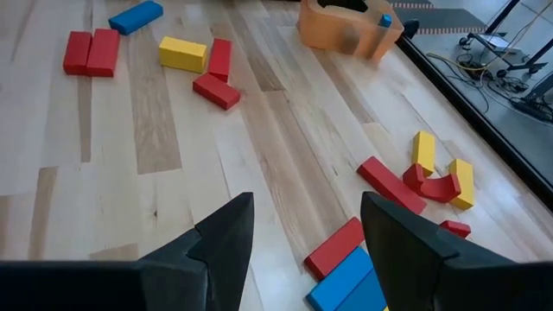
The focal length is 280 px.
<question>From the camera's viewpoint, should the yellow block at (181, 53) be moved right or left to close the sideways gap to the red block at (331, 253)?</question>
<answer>right</answer>
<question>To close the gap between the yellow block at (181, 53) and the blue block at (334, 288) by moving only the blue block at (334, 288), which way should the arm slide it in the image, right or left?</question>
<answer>left</answer>
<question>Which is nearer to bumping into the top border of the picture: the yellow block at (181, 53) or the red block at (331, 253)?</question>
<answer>the yellow block</answer>
